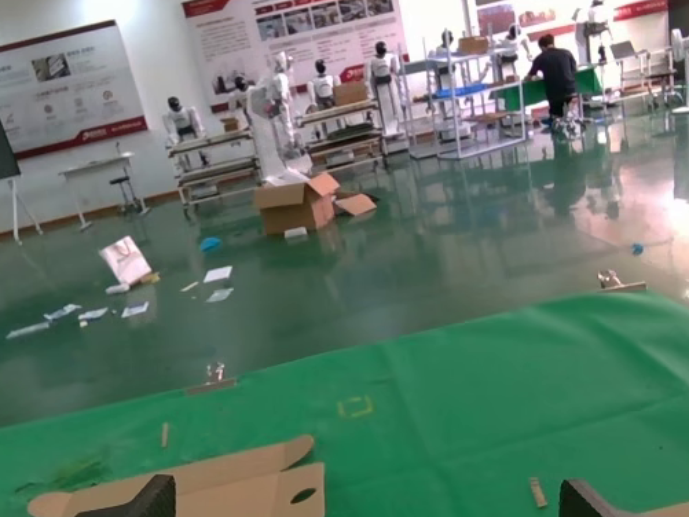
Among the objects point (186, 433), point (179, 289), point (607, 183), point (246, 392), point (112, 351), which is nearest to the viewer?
point (186, 433)

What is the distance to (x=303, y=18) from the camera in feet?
20.721

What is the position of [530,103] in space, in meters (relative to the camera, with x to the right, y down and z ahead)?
(1.998, -1.667, 5.825)

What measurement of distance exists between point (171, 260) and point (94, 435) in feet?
12.244

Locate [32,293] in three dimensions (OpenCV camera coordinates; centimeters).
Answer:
(-244.9, 27.5, 415.6)

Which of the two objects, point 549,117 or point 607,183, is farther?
point 549,117

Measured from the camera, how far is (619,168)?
4411 mm

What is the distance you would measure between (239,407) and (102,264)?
171.35 inches

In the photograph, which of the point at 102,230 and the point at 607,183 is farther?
the point at 102,230

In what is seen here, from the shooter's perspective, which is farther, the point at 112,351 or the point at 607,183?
the point at 607,183

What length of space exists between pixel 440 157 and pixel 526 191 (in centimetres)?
204.8

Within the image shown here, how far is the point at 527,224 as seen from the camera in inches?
139.26

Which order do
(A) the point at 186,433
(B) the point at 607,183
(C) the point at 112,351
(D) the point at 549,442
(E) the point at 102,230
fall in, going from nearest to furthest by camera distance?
(D) the point at 549,442
(A) the point at 186,433
(C) the point at 112,351
(B) the point at 607,183
(E) the point at 102,230

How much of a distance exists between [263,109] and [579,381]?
5.045 m

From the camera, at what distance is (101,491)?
565 millimetres

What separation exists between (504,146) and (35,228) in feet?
18.717

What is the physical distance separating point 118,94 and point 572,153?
5029mm

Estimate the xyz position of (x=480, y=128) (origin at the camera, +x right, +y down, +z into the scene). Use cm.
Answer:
(165.6, -158.3, 659.2)

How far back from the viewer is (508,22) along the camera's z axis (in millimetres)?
6168

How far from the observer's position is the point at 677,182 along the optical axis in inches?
148.19

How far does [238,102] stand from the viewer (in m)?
6.354

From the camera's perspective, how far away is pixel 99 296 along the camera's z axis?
12.304 feet

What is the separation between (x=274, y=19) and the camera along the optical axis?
6306 mm
